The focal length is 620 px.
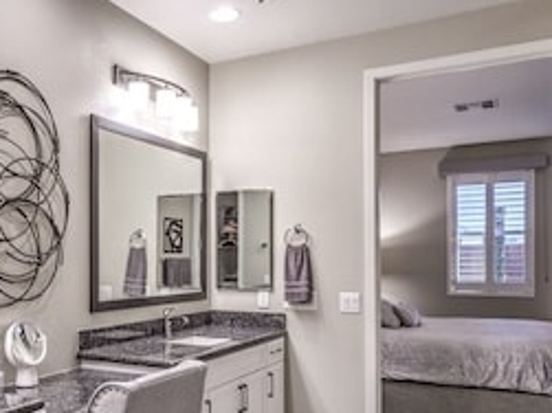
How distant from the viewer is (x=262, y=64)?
4.15m

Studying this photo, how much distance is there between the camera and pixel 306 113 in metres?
4.01

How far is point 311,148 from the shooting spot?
3966 millimetres

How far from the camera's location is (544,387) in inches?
174

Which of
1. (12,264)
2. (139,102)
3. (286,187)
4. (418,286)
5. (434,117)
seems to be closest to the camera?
(12,264)

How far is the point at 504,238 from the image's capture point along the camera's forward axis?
743 centimetres

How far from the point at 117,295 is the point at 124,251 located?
24 centimetres

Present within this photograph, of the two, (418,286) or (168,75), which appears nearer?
(168,75)

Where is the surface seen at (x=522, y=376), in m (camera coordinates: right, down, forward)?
(1.62, 1.18, 4.47)

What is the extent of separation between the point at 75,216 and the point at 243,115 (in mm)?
1632

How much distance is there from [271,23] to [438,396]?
288 cm

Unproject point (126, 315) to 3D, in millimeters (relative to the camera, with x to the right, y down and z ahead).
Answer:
(-810, 584, 3167)

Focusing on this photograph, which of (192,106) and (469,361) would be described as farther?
(469,361)

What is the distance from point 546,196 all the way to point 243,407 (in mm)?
5164

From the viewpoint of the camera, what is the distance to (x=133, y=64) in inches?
134

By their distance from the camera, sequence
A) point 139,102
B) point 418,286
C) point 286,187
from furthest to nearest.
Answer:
point 418,286, point 286,187, point 139,102

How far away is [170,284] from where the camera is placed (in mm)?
3637

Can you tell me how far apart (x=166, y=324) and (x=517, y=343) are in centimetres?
262

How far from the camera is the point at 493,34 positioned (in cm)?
369

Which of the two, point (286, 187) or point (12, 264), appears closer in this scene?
point (12, 264)

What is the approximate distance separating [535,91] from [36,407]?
483cm

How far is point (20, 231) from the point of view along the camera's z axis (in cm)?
248

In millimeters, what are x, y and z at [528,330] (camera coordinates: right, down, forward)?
(1977, 1035, 5355)
